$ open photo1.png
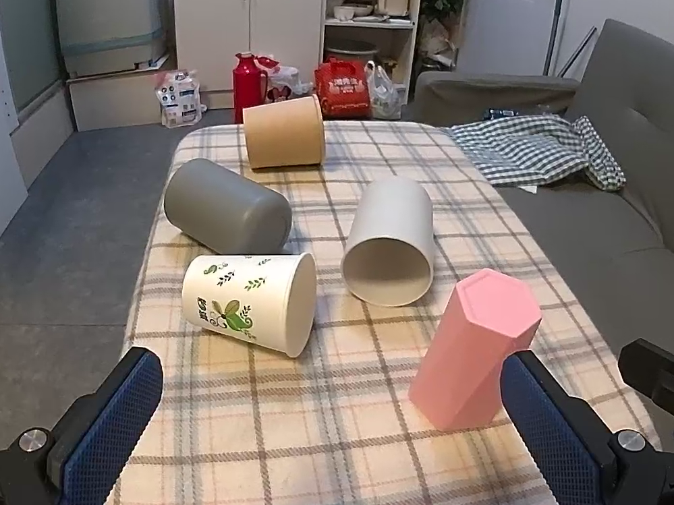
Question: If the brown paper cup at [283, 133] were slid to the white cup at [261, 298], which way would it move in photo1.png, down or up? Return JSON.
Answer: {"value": "down"}

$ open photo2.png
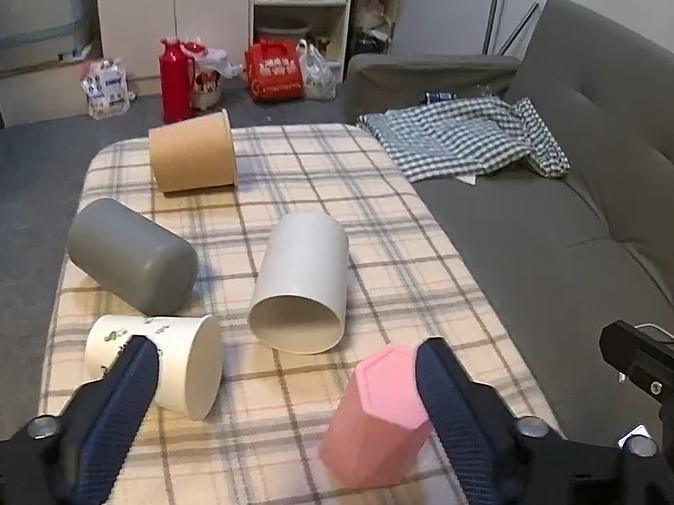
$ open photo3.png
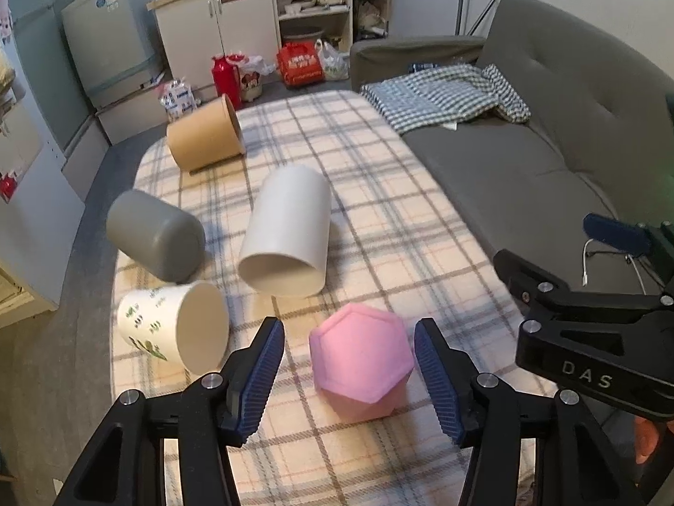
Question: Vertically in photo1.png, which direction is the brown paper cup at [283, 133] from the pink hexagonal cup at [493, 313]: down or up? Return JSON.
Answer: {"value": "up"}

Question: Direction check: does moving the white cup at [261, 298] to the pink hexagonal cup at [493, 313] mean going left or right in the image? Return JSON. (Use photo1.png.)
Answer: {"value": "right"}

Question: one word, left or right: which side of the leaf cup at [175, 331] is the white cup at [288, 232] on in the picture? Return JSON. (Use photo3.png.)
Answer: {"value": "right"}

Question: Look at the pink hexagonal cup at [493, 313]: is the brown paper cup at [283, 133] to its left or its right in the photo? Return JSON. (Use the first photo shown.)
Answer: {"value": "left"}

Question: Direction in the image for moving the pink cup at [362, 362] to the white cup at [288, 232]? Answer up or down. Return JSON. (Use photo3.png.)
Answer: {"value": "up"}

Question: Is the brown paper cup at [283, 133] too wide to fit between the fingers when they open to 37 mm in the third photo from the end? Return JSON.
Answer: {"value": true}

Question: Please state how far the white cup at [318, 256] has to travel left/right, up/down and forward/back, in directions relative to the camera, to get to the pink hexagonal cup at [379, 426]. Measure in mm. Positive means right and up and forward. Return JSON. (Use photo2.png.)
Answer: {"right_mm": 22, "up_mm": -79, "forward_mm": -121}

